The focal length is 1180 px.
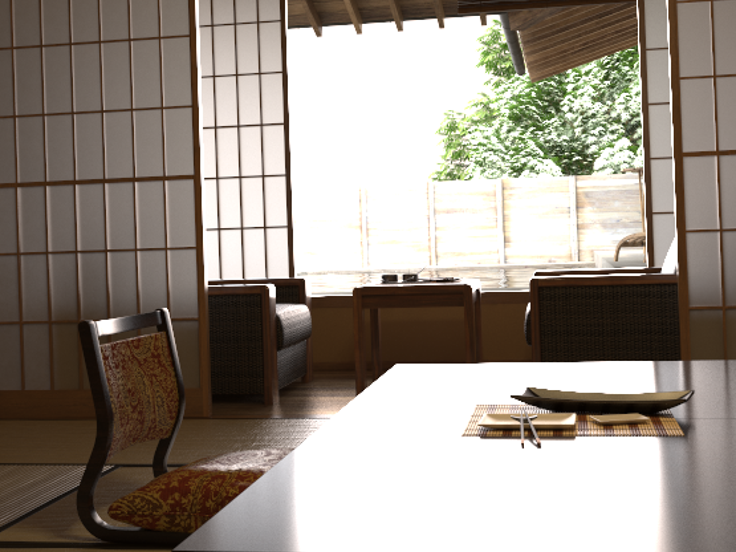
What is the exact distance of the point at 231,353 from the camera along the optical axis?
17.1ft

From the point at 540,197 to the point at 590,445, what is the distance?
10.4 metres

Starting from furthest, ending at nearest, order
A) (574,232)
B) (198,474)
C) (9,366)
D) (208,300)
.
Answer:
(574,232), (9,366), (208,300), (198,474)

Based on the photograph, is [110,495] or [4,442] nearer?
[110,495]

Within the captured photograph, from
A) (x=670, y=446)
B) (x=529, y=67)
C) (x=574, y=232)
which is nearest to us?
(x=670, y=446)

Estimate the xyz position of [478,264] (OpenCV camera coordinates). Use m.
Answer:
(1.15, -0.12, 12.31)

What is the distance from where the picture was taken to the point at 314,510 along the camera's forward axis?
65.0 inches

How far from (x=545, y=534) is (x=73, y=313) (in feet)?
22.8

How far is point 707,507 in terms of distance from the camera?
62.9 inches

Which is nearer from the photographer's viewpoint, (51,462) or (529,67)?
(51,462)

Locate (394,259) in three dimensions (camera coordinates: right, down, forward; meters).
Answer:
(0.28, -0.18, 12.57)

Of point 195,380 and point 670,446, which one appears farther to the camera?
point 195,380

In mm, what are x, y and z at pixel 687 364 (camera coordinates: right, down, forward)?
(860, 236, 3204)

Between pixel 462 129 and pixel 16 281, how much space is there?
513 inches

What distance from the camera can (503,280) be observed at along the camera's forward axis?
8972 mm

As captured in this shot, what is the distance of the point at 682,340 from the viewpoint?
4.56 m

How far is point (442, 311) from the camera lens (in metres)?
6.38

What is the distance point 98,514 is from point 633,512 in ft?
6.54

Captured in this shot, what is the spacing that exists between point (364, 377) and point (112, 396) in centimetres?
245

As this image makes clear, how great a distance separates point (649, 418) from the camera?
2261mm

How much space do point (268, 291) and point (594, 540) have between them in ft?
12.5

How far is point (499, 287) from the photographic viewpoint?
797 centimetres

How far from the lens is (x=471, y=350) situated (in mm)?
5236
